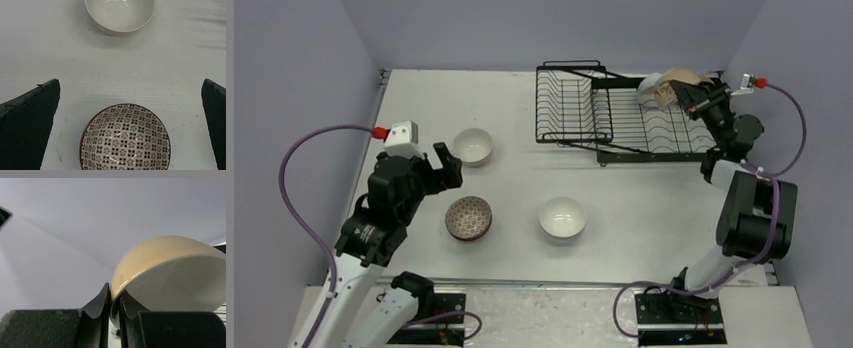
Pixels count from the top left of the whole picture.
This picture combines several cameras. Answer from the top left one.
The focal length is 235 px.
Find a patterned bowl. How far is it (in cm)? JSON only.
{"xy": [126, 150], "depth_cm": 34.3}
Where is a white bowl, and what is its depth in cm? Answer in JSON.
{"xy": [120, 1], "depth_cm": 44.0}
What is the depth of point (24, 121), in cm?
10.6
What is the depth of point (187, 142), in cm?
39.3
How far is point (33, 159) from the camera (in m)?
0.115
